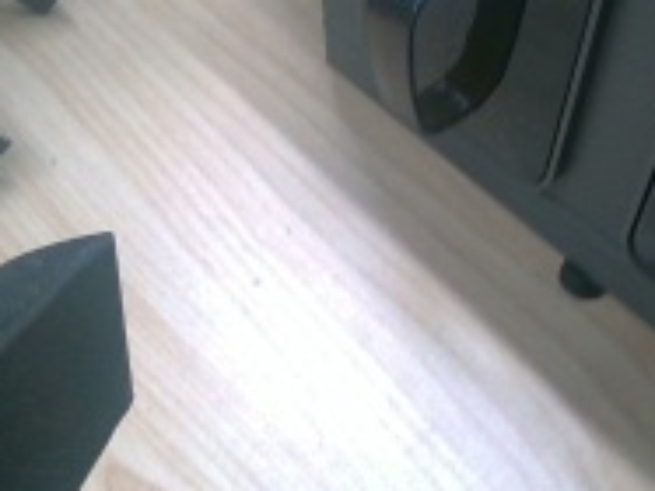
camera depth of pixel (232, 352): 207 millimeters
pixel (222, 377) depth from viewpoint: 202 millimeters
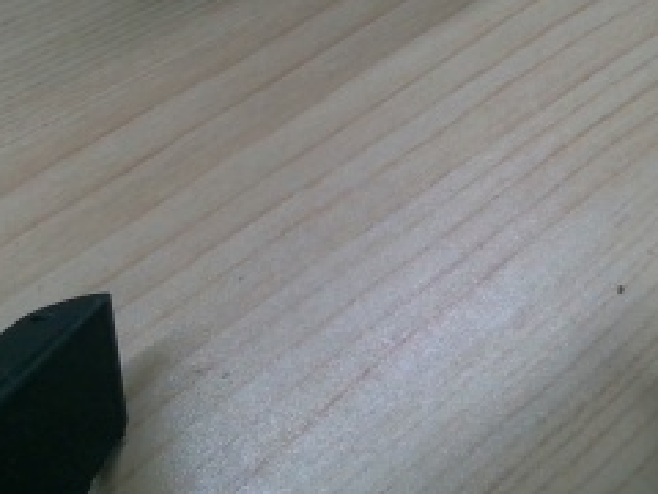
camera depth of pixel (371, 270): 120 millimeters
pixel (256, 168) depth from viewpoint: 134 millimeters
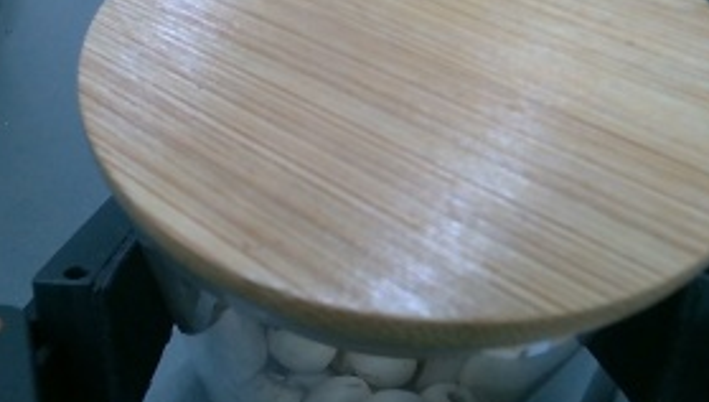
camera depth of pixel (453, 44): 67 millimeters
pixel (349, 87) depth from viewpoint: 62 millimeters
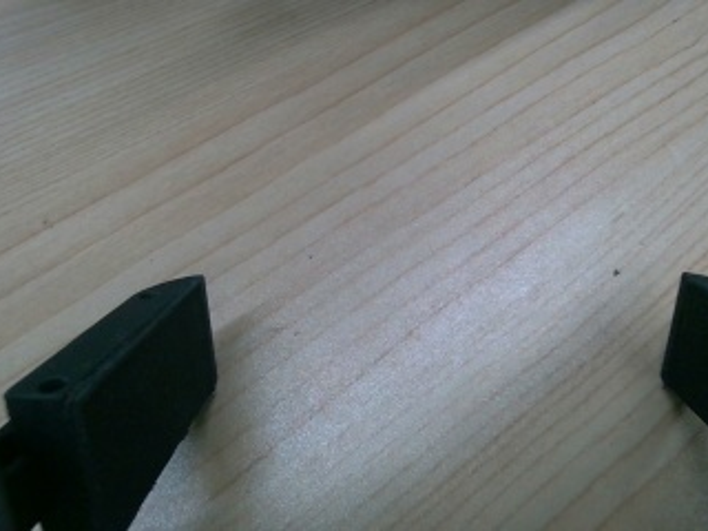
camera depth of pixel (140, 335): 70 millimeters
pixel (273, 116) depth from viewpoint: 145 millimeters
